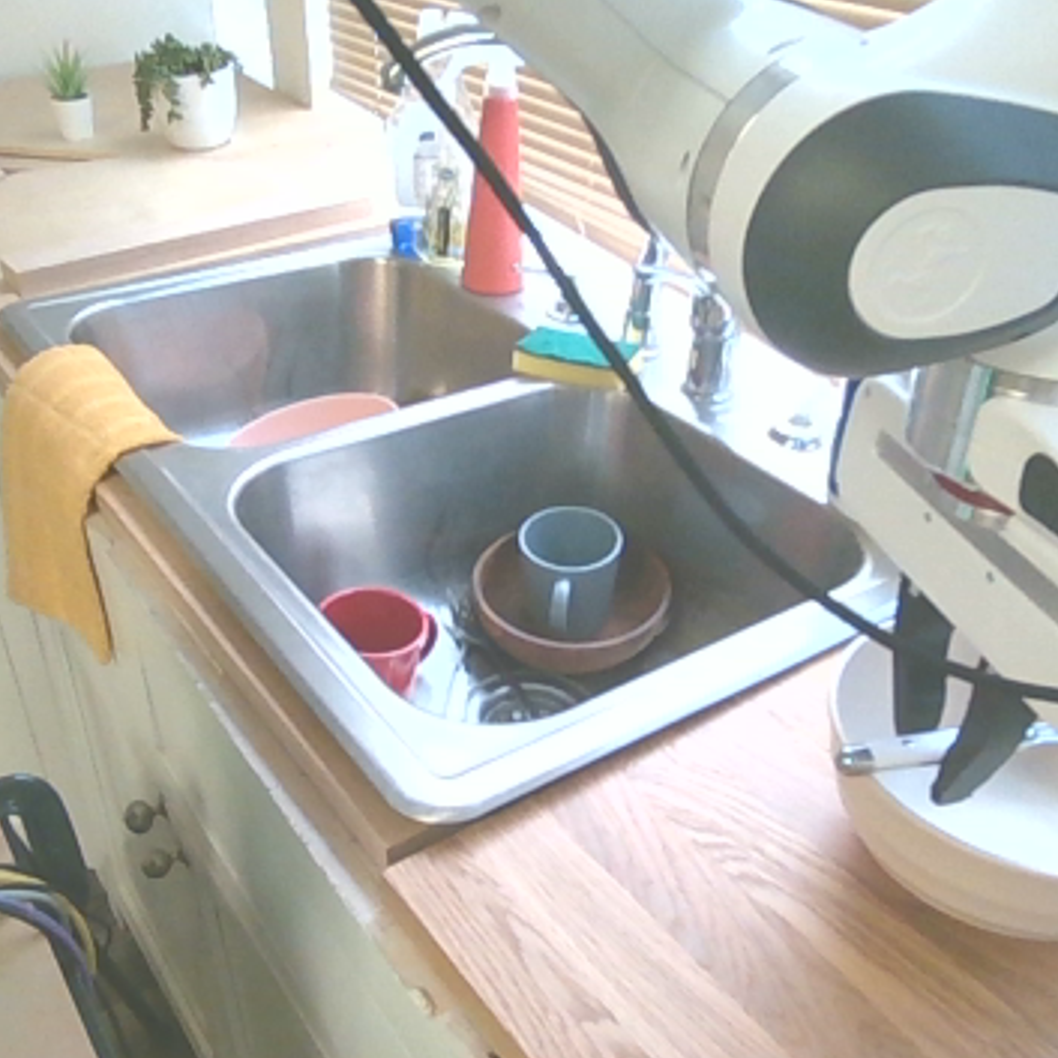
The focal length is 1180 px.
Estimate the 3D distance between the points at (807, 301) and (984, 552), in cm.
16.4
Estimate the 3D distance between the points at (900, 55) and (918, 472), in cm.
20.3
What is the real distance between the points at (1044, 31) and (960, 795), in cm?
31.3
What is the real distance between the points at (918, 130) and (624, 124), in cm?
13.1
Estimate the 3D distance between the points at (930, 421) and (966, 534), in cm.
5.9
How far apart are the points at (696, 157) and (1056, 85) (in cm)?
10.2
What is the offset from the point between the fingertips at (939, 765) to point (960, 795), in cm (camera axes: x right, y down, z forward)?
-0.3, 0.9, -3.1
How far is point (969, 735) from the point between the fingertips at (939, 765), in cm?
5.3
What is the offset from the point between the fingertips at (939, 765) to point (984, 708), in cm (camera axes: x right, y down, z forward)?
-0.7, -3.2, -6.3
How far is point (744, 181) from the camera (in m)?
0.342
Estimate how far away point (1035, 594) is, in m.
0.427
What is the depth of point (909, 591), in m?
0.524
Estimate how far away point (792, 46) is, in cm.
35.7
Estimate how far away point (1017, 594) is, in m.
0.437
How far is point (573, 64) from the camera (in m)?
0.406
